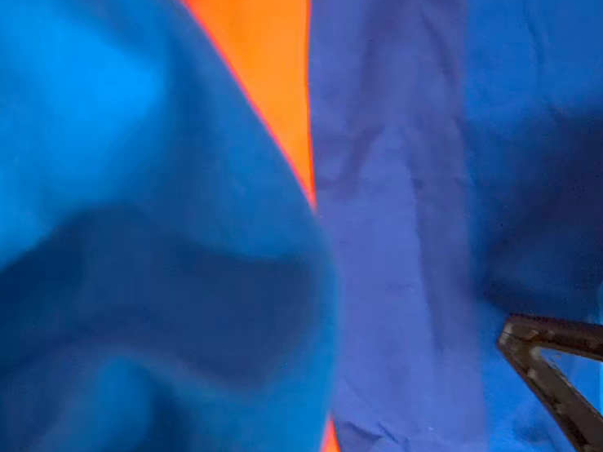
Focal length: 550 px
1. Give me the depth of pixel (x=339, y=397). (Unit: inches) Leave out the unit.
9.6
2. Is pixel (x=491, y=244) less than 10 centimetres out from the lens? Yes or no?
No.
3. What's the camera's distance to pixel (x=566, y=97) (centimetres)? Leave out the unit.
28.9
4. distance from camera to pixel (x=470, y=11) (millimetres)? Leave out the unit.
262
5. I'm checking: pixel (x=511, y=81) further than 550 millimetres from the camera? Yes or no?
No.
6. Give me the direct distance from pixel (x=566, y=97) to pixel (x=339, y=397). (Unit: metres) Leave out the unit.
0.163
